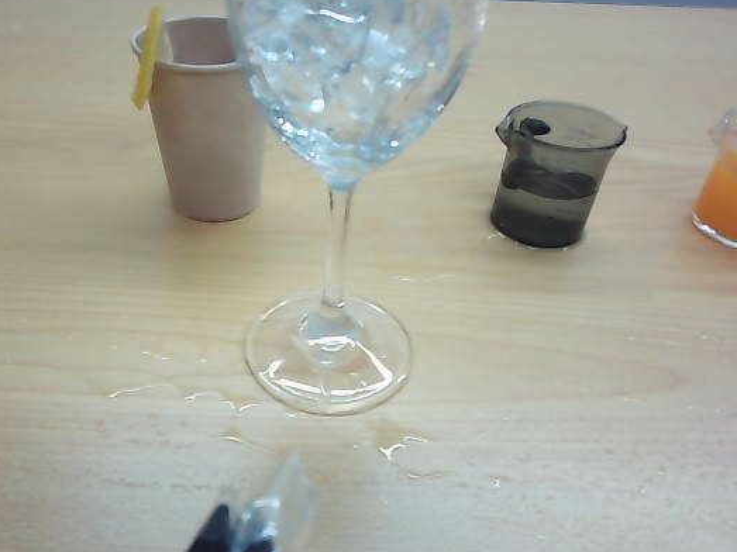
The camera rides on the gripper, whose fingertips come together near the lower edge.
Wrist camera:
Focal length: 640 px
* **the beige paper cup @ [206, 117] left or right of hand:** left
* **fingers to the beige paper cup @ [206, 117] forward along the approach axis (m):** 0.248
